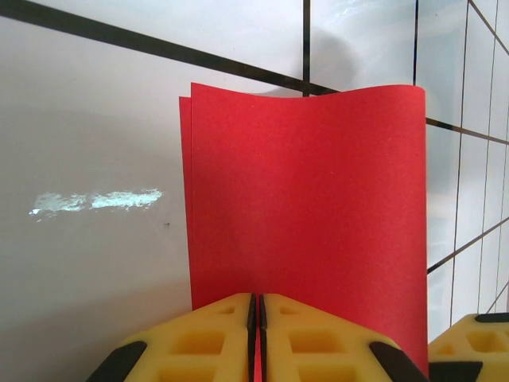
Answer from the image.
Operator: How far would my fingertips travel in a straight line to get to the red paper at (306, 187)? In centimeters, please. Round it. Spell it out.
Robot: Four centimetres
